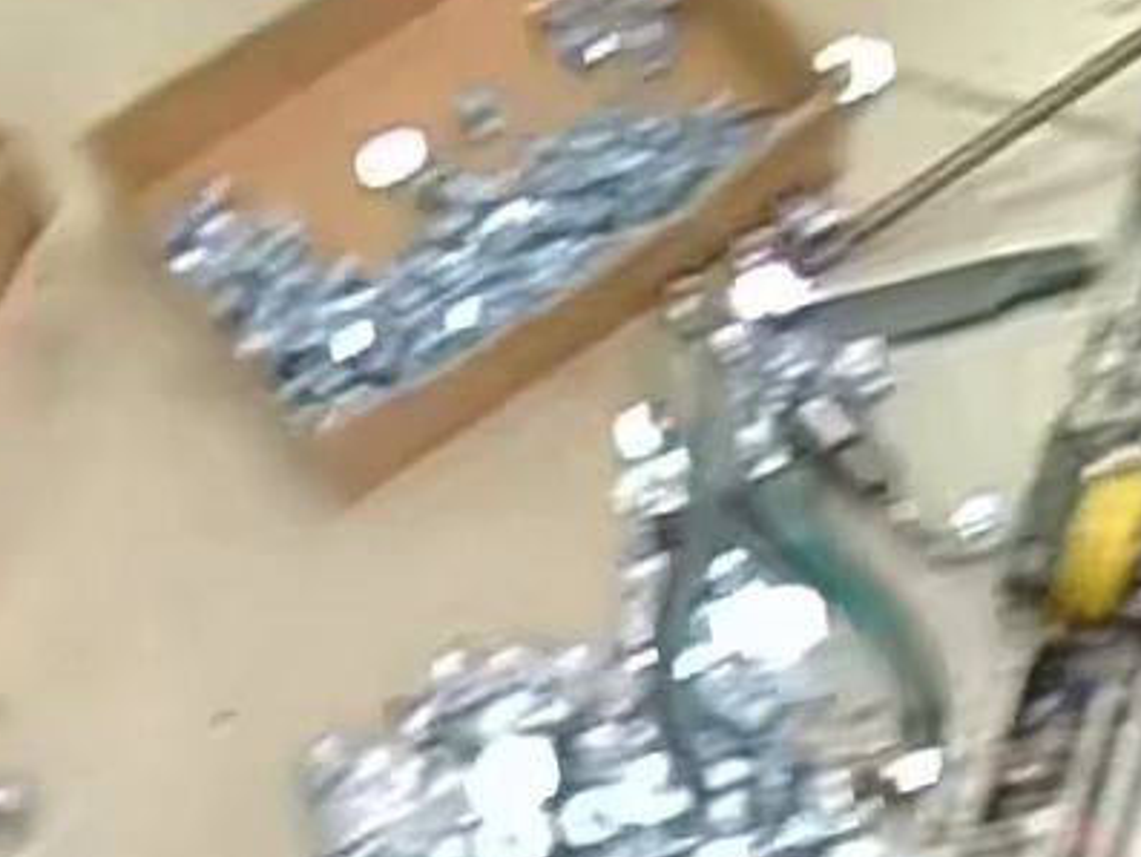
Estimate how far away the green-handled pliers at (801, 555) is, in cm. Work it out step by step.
Opposite edges: (703, 302), (937, 748)
Real span parallel to the image plane ≈ 15.1 cm
Apparent span = √((937 − 703)² + (748 − 302)²) = 504 px
Focal length ≈ 2230 px
Depth = focal length × real span ÷ apparent span = 2230 × 15.1 ÷ 504 = 66.8 cm
